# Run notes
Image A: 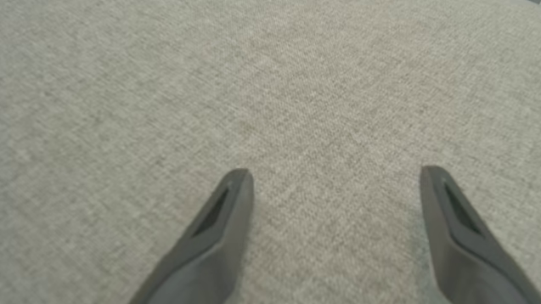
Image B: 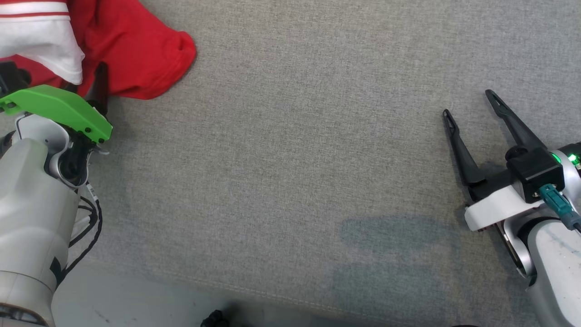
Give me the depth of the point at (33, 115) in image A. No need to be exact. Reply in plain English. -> 13 cm.
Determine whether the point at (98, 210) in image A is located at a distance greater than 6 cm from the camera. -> Yes.
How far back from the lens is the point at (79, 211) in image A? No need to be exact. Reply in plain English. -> 11 cm from the camera.
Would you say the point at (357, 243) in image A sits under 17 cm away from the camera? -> Yes.
